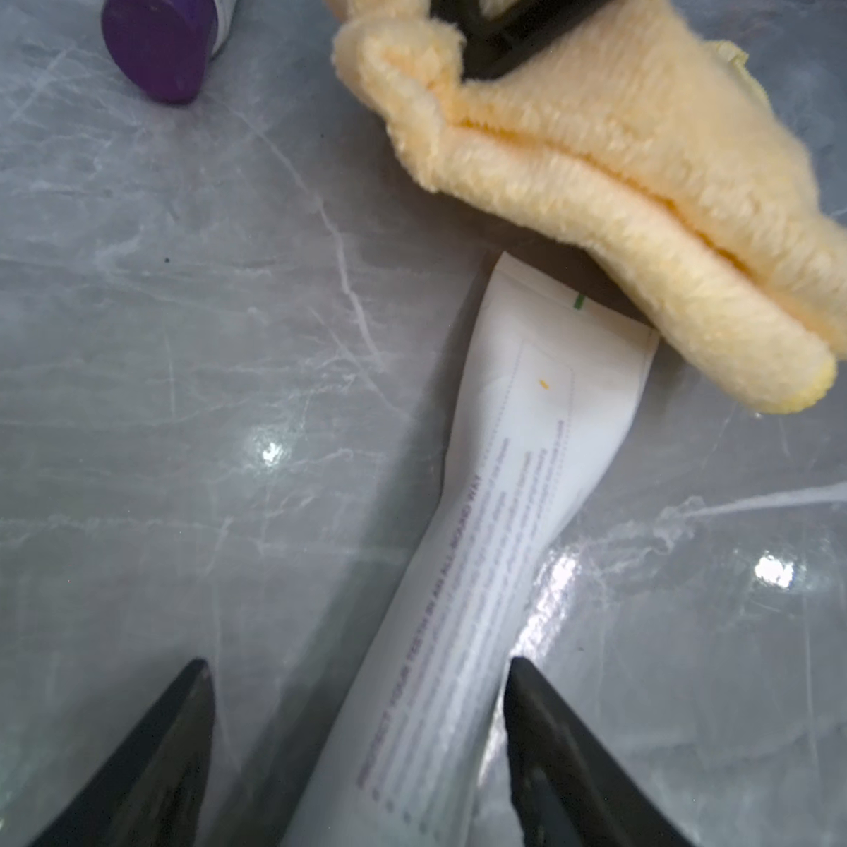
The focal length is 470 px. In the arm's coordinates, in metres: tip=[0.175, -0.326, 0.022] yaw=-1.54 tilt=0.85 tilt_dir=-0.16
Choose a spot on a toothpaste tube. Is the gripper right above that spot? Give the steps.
Toothpaste tube: at (493, 527)
Where the gripper would land: (358, 678)
Gap right in the image ≈ 0.027 m
Gap up in the image ≈ 0.029 m
Image right, in the arm's axes = (cos(yaw), sin(yaw)) = (cos(-1.54), sin(-1.54)) = (0.031, -1.000)
Image up, in the arm's axes = (-sin(yaw), cos(yaw)) = (1.000, 0.031)
Move = gap right × image right + gap up × image up = 0.027 × (0.031, -1.000) + 0.029 × (1.000, 0.031) = (0.030, -0.026) m
Target = tip + move = (0.175, -0.326) + (0.030, -0.026) = (0.205, -0.352) m
Distance to move = √(0.030² + (-0.026)²) = 0.040 m
Lined up (within 0.02 m)? 0.040 ≥ 0.02, so no
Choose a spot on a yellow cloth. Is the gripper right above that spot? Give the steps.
Yellow cloth: at (615, 182)
Where the gripper would land: (358, 678)
Gap right in the image ≈ 0.048 m
Gap up in the image ≈ 0.094 m
Image right, in the arm's axes = (cos(yaw), sin(yaw)) = (cos(-1.54), sin(-1.54)) = (0.031, -1.000)
Image up, in the arm's axes = (-sin(yaw), cos(yaw)) = (1.000, 0.031)
Move = gap right × image right + gap up × image up = 0.048 × (0.031, -1.000) + 0.094 × (1.000, 0.031) = (0.095, -0.045) m
Target = tip + move = (0.175, -0.326) + (0.095, -0.045) = (0.270, -0.371) m
Distance to move = √(0.095² + (-0.045)²) = 0.105 m
Lined up (within 0.02 m)? 0.105 ≥ 0.02, so no
